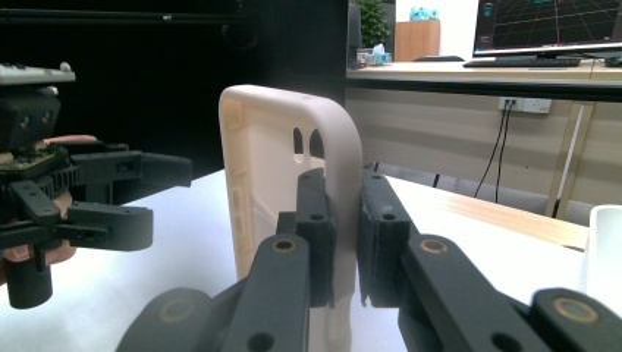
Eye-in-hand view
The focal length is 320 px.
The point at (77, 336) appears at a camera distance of 10.9 inches.
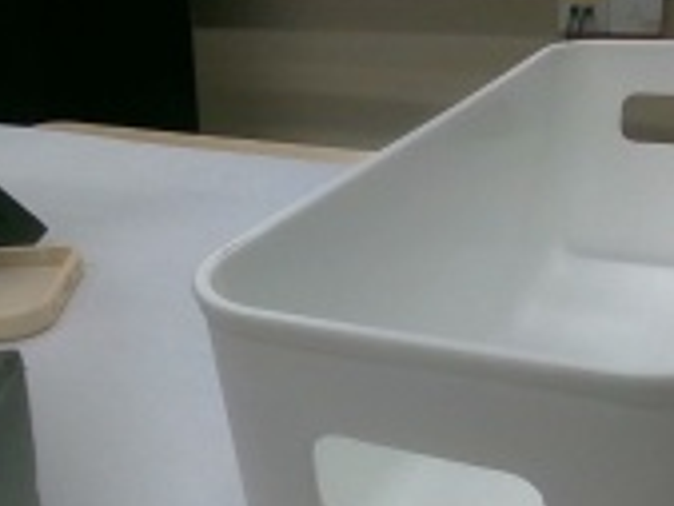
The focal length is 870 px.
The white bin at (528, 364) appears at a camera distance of 4.7 inches.
